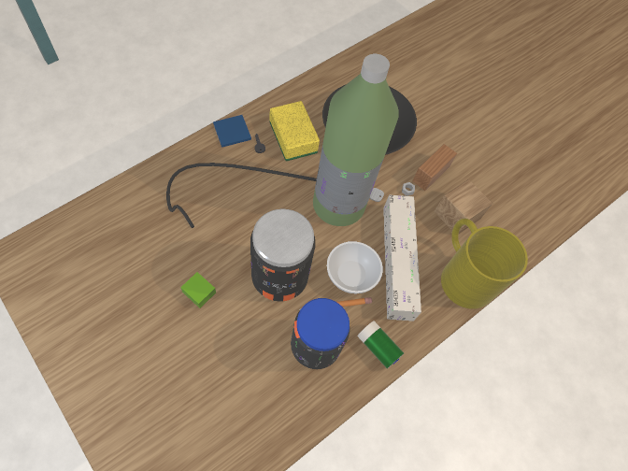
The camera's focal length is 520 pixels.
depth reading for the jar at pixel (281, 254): 0.667 m
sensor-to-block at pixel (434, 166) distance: 0.872 m
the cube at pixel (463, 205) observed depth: 0.829 m
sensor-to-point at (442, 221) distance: 0.876 m
